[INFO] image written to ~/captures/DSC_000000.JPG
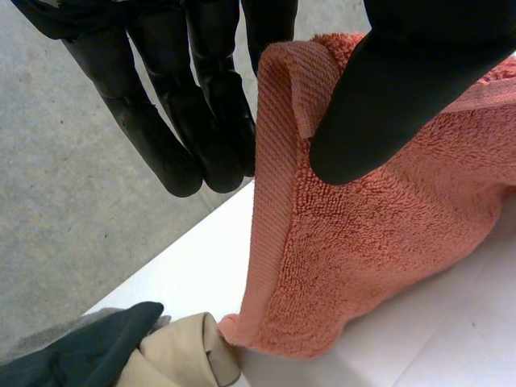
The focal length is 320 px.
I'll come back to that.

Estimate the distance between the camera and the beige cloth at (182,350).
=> 30.8 centimeters
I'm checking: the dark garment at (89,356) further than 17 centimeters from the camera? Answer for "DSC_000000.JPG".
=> yes
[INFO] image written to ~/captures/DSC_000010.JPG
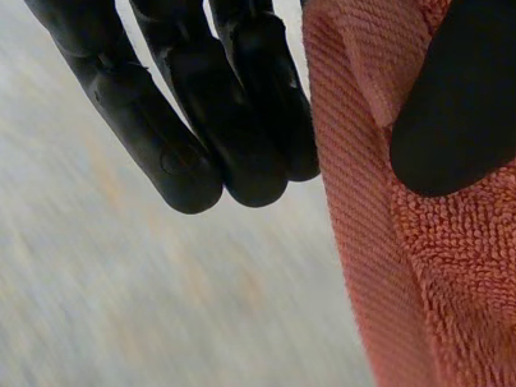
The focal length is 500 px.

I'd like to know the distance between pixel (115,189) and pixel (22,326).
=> 18.0 centimeters
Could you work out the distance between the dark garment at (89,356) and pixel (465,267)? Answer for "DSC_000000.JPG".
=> 39.1 centimeters
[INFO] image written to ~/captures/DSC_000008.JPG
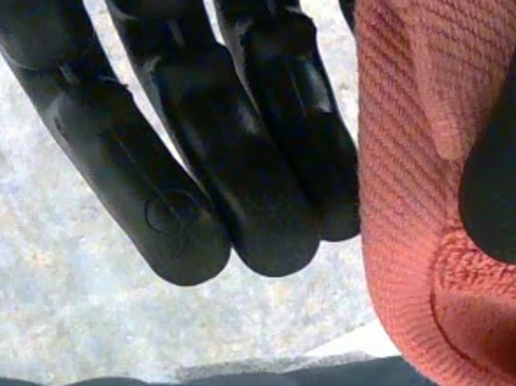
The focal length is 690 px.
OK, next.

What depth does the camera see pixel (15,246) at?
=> 62.1 centimeters
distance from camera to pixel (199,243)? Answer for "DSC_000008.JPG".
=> 12.7 centimeters
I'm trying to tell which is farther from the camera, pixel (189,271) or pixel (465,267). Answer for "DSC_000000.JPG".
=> pixel (189,271)
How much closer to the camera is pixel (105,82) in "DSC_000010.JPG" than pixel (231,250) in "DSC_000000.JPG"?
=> 40.4 centimeters
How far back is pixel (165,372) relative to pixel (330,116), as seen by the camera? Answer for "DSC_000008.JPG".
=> 50.7 centimeters
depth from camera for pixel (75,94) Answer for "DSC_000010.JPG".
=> 63.2 centimeters
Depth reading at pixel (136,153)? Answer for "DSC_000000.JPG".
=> 63.3 centimeters
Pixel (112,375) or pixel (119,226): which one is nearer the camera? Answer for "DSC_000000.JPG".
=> pixel (112,375)
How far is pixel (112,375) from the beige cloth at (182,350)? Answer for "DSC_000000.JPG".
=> 6.9 centimeters
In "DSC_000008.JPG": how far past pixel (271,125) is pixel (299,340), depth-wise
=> 50.9 centimeters
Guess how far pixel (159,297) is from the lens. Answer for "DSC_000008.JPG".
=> 63.4 centimeters
